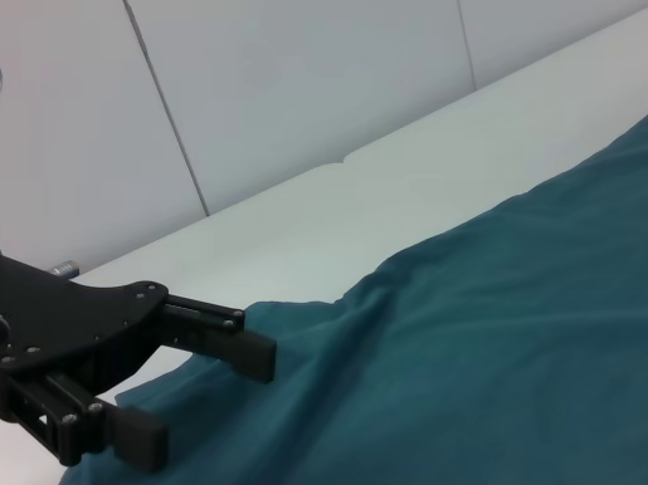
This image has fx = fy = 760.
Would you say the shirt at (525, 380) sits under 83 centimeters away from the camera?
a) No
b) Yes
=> b)
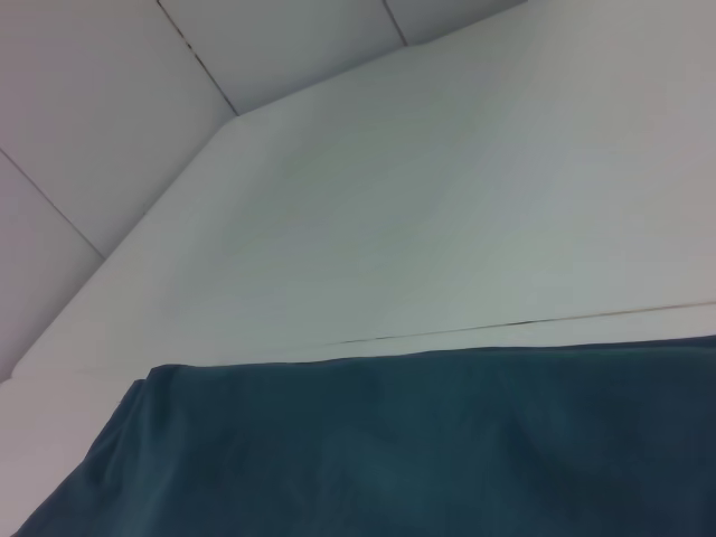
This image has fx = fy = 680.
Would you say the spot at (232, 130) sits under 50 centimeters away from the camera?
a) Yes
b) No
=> b)
